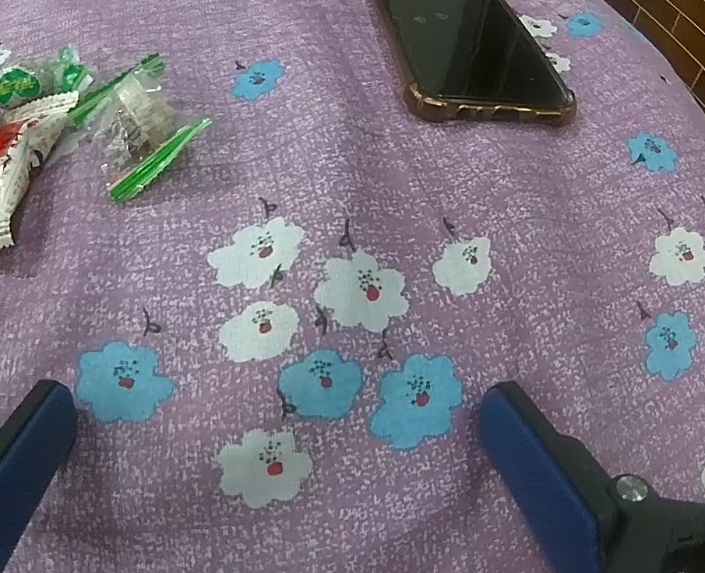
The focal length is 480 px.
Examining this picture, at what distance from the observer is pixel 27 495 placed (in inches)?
2.84

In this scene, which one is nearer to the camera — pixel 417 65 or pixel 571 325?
pixel 571 325

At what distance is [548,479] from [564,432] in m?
0.036

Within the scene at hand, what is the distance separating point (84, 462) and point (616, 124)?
0.740 feet

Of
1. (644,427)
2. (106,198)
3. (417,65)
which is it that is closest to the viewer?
(644,427)

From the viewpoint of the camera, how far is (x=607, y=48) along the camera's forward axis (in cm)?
20.6

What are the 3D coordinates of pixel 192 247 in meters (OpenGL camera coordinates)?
(-0.046, 0.011, -0.133)

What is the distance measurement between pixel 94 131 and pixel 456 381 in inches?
5.49

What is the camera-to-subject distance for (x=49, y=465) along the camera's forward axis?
0.273 ft

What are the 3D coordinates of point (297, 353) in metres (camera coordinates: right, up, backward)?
(-0.013, -0.017, -0.119)

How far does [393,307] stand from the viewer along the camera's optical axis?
12.9 centimetres

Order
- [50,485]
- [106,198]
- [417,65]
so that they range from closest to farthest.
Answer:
1. [50,485]
2. [106,198]
3. [417,65]

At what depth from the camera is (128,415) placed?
0.104 metres

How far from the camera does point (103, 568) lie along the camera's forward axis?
84mm

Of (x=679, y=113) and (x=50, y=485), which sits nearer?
(x=50, y=485)

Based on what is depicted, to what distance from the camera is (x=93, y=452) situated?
98 millimetres

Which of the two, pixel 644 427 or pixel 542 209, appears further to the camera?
pixel 542 209

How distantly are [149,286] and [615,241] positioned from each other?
150 millimetres

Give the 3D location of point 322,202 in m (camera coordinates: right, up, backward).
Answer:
(-0.009, 0.025, -0.143)

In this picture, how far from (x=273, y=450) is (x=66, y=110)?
143 millimetres

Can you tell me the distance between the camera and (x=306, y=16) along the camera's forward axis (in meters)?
0.203

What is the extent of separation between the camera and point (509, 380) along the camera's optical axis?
0.395ft

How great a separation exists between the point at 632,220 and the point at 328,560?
0.147 meters
